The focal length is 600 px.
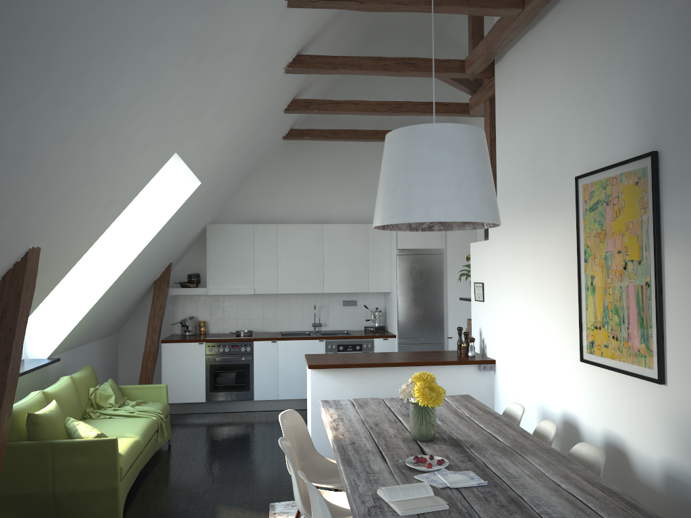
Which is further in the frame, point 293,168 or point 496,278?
point 293,168

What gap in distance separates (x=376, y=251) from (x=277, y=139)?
194 centimetres

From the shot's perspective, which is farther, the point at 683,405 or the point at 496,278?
the point at 496,278

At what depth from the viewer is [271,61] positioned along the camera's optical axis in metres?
4.72

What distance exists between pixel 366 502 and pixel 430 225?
5.75 feet

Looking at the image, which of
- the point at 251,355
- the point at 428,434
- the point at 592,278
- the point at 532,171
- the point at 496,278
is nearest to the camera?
the point at 428,434

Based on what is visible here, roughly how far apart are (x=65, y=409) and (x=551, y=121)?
14.3 ft

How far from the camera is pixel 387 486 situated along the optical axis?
2.57 meters

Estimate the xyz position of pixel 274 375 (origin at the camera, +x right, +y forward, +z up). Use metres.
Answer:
(-0.89, 7.45, -1.45)

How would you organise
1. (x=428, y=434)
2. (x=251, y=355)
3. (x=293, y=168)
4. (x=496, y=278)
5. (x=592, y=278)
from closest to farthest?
(x=428, y=434), (x=592, y=278), (x=496, y=278), (x=251, y=355), (x=293, y=168)

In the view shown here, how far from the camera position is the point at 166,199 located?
223 inches

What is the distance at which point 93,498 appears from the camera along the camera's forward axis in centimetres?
402

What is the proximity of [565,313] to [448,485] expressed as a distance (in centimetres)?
194

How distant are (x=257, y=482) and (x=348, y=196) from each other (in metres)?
4.46

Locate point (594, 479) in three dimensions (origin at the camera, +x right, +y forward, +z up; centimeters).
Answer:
(109, 264, -97)

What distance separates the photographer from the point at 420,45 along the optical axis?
8045 millimetres

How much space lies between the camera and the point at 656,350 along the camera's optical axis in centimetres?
304

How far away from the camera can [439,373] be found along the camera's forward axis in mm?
5353

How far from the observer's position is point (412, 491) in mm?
2428

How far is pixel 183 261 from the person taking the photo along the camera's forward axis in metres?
8.09

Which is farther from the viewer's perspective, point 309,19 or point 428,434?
point 309,19

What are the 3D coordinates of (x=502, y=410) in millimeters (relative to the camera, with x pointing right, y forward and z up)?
(1367, 5215, -1320)

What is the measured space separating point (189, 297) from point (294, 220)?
5.77 feet
